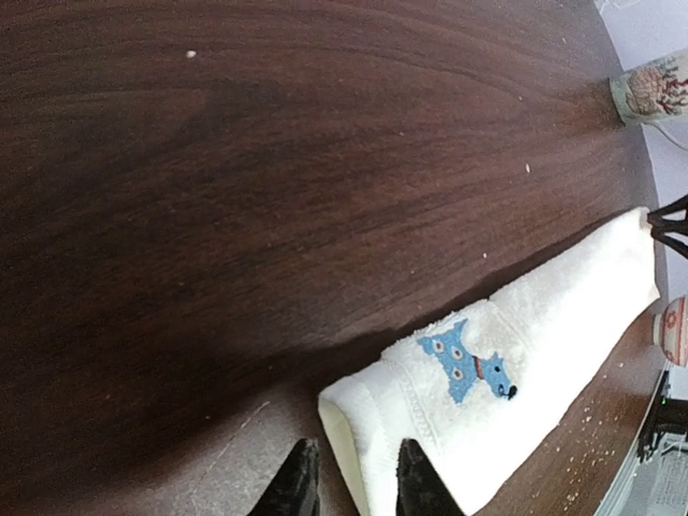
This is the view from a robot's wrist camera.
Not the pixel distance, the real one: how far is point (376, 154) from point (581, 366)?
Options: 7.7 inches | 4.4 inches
7.7 inches
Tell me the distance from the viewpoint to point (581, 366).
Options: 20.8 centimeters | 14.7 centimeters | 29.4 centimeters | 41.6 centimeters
20.8 centimeters
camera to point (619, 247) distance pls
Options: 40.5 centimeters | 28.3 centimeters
28.3 centimeters
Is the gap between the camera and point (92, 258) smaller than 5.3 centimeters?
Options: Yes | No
No
